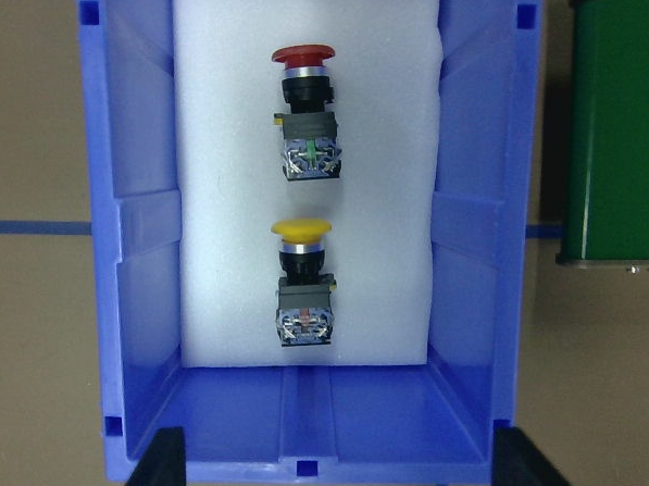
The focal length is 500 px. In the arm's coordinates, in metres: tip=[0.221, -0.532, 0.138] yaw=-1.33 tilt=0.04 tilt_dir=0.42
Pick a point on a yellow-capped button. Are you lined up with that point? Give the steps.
Yellow-capped button: at (297, 229)
Spot straight below the gripper: (329, 338)
Error right in the picture: about -0.017 m
Error up in the picture: about 0.064 m
Picture right, in the arm's axes = (cos(yaw), sin(yaw)) = (cos(-1.33), sin(-1.33)) = (0.238, -0.971)
Picture up, in the arm's axes = (-sin(yaw), cos(yaw)) = (0.971, 0.238)
Move = error right * picture right + error up * picture up = -0.017 * (0.238, -0.971) + 0.064 * (0.971, 0.238) = (0.058, 0.032) m
Goal = tip + move = (0.221, -0.532) + (0.058, 0.032) = (0.279, -0.500) m
Distance to move = sqrt(0.058^2 + 0.032^2) = 0.066 m
Lined up (within 0.02 m)? 0.066 >= 0.02, so no
